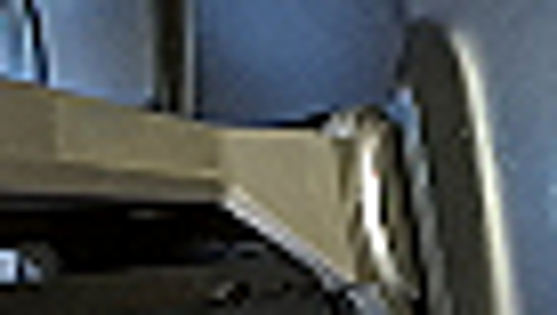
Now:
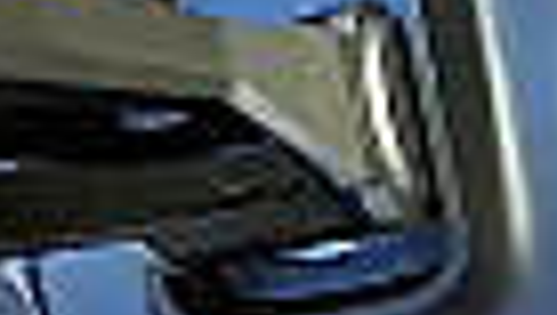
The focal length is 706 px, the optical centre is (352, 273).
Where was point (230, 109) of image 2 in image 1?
[224, 213]
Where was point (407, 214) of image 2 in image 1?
[398, 314]
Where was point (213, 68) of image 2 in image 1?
[208, 174]
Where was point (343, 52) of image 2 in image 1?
[337, 158]
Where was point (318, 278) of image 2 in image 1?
out of view
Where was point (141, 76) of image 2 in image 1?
[135, 187]
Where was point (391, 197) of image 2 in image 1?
[382, 302]
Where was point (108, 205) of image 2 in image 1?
[92, 313]
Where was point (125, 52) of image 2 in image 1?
[120, 164]
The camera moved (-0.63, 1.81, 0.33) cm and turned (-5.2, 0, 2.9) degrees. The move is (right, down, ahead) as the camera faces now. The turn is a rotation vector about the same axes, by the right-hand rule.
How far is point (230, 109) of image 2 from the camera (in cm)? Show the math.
Same point in image 1: (224, 213)
Lens distortion: small
Corrected for the turn = (224, 213) rotated by (5.2, 0, -2.9) degrees = (218, 154)
Shift in y = 154 - 109 = 45 px
Pixels from centre = 154 - 273 = -119 px
Depth = (focal length * move down - pixels from centre * move ahead) / shift = (706 * 1.81 - (-119) * 0.33) / 45 = (1277.86 - (-39.27)) / 45 = 1317.13 / 45 = 29.3 cm
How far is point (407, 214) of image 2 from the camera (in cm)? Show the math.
Same point in image 1: (398, 314)
Lens distortion: small
Corrected for the turn = (398, 314) rotated by (5.2, 0, -2.9) degrees = (398, 248)
Shift in y = 248 - 214 = 34 px
Pixels from centre = 248 - 273 = -25 px
Depth = (focal length * move down - pixels from centre * move ahead) / shift = (706 * 1.81 - (-25) * 0.33) / 34 = (1277.86 - (-8.25)) / 34 = 1286.11 / 34 = 37.8 cm
